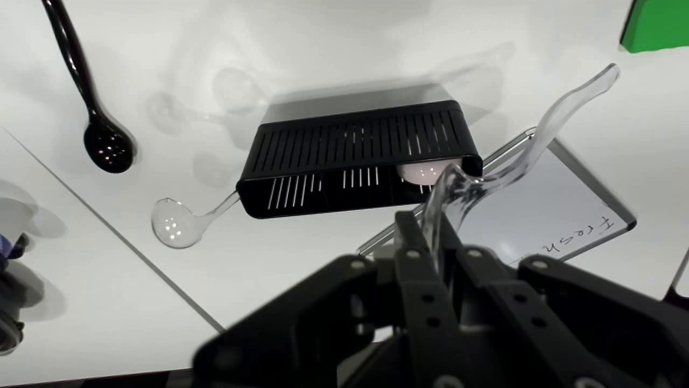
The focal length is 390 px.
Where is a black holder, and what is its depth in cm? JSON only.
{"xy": [324, 160], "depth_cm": 40.5}
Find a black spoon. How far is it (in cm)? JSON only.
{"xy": [109, 143], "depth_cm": 51.2}
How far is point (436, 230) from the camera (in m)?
0.151
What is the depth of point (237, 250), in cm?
69.8
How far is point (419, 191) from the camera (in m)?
0.439
